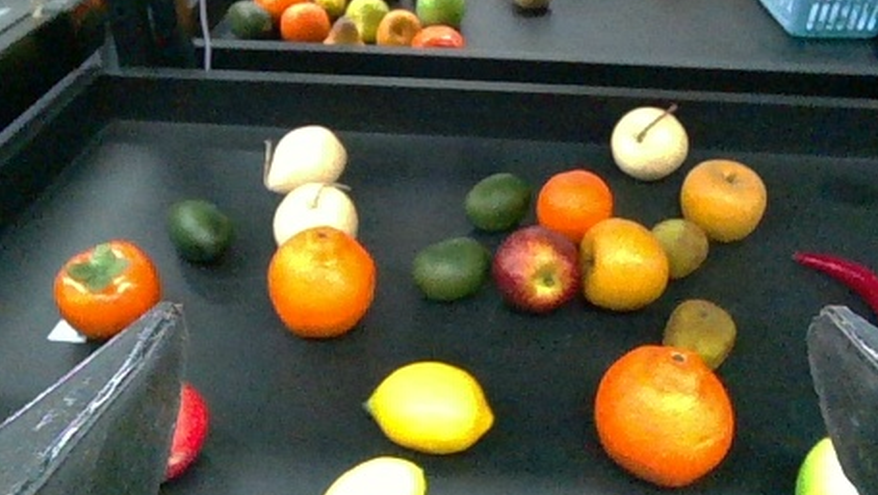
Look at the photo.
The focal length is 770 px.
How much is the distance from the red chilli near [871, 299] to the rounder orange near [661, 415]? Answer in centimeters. 31.0 cm.
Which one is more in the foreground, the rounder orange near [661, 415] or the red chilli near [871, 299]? The rounder orange.
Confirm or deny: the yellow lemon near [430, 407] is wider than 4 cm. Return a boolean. True
